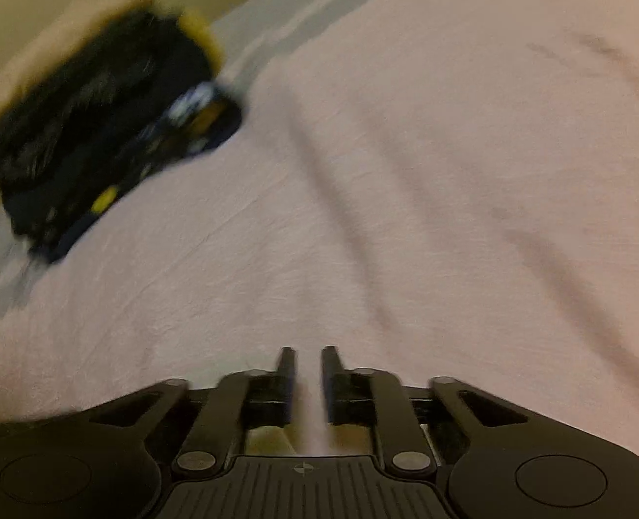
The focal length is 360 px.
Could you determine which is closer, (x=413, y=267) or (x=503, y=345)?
(x=503, y=345)

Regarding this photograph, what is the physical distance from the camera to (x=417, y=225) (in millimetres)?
217

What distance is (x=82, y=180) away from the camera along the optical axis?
34.0cm

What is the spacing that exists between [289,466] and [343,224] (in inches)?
7.37

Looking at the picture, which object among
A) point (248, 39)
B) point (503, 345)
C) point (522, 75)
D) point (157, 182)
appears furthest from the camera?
point (248, 39)

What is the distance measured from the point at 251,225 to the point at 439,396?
19.8 cm

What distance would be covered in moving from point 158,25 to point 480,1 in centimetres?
38.0

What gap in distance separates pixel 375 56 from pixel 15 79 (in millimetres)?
388

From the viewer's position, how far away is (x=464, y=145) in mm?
237

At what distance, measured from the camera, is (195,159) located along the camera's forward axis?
0.320m

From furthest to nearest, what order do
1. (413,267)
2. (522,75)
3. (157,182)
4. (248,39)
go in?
(248,39), (157,182), (522,75), (413,267)

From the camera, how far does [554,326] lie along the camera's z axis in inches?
6.33

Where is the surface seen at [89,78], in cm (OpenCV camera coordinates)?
(-23.7, -19.4, 29.9)

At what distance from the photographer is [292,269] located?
228 mm

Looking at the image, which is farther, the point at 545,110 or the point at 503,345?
the point at 545,110

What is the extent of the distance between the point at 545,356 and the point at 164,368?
221 mm

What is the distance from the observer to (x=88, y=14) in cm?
27.9

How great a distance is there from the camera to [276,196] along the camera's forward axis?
0.264 m

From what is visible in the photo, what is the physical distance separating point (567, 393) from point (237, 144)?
30.4 cm

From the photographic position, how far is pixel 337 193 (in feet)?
0.817

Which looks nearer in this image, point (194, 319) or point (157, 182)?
point (194, 319)

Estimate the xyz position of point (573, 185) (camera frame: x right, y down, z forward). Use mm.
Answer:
(165, -49, 196)

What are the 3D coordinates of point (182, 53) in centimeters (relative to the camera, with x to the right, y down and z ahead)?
(-15.3, -23.8, 35.8)
